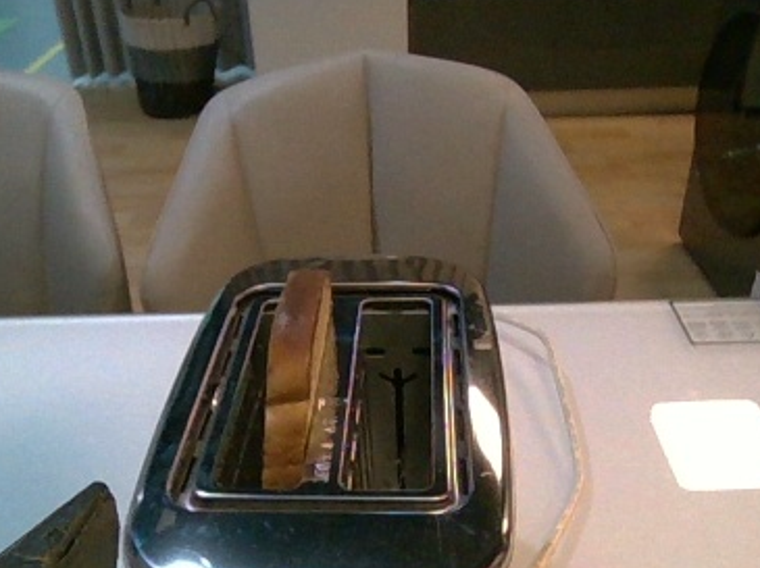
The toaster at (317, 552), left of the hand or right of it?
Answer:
left
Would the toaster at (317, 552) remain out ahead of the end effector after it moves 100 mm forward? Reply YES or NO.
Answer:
YES
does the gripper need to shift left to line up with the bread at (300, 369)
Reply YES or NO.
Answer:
YES
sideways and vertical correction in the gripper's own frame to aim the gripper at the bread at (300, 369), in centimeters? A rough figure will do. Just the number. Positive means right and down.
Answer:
(-5, 12)
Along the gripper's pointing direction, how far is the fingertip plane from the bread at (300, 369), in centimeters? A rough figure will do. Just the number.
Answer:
22
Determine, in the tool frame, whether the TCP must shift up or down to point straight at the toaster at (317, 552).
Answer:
down
